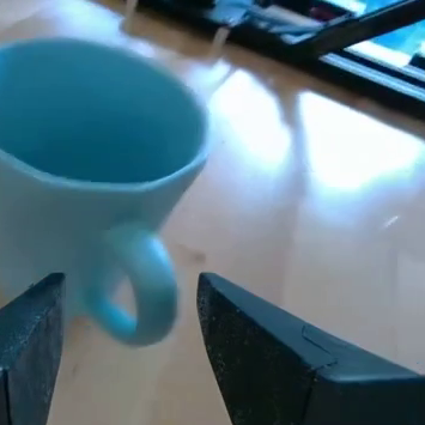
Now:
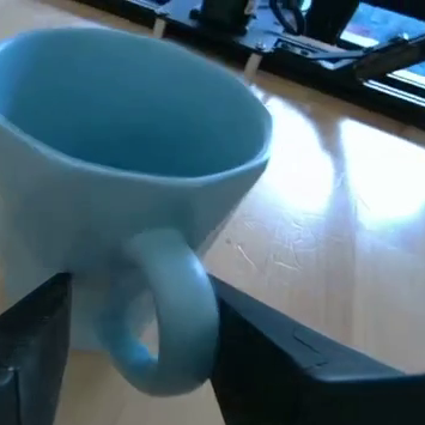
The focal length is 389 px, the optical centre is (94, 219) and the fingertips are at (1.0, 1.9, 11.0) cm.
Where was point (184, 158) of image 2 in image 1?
[139, 156]
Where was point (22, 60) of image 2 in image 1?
out of view
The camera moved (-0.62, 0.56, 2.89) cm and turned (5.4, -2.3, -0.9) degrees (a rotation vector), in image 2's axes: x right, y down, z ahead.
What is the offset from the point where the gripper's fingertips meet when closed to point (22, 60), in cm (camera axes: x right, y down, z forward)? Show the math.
Match in image 1: out of view, so can't triangulate
Estimated depth ~ 11.8 cm
Right of the camera = (x - centre x) * depth / focal length = (22 - 94) * 11.8 / 389 = -2.2 cm
Down from the camera = (y - centre y) * depth / focal length = (60 - 219) * 11.8 / 389 = -4.8 cm
From the fingertips = (right, down, depth) - fingertips = (-2.2, -4.8, 11.8) - (1.0, 1.9, 11.0) = (-3.2, -6.7, 0.8) cm
Between the fingers? no
